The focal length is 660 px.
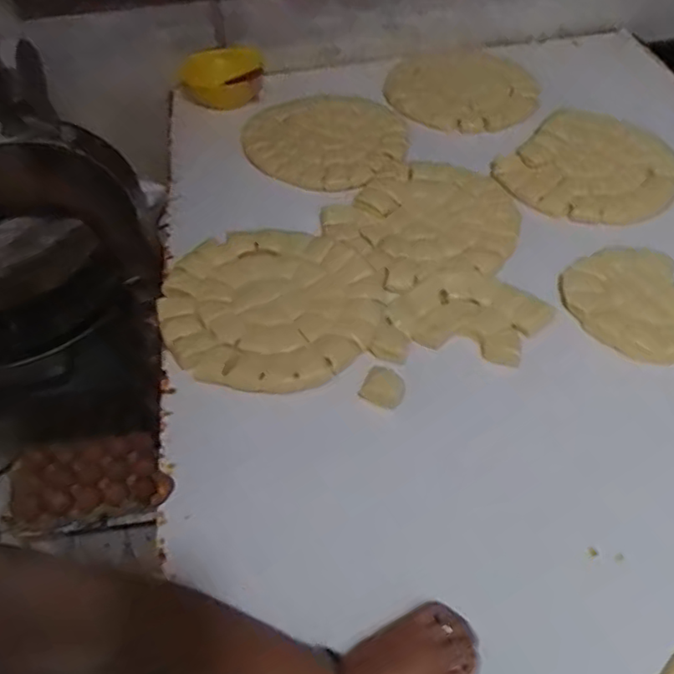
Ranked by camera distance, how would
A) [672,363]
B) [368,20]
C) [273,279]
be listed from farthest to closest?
[368,20] > [273,279] > [672,363]

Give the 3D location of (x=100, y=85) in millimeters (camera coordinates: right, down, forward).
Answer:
(-467, -497, 1303)

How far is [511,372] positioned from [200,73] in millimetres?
967

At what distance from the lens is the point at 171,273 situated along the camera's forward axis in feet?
3.038

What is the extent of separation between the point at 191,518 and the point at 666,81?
113.9 centimetres

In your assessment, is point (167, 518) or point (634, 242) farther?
point (634, 242)

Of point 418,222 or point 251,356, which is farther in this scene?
point 418,222

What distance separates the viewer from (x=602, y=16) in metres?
1.435

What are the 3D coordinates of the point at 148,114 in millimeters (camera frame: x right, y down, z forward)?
(-406, -478, 1418)

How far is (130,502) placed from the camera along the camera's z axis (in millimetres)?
1172

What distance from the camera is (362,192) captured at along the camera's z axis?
1032 mm

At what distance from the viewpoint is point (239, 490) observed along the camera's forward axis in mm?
712

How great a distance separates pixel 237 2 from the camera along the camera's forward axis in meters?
1.272

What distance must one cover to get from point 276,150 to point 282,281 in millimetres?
319

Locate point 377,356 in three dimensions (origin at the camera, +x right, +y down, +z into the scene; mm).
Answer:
(51, 25, 828)

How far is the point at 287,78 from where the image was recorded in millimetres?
1382

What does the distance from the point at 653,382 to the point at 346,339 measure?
365 mm

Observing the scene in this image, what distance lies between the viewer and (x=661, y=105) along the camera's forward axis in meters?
1.169

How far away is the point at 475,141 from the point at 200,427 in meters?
0.704

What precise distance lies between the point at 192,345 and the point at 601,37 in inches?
46.53

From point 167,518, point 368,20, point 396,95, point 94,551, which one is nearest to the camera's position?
point 167,518

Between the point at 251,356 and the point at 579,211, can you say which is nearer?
the point at 251,356

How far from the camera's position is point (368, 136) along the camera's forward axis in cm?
112.8
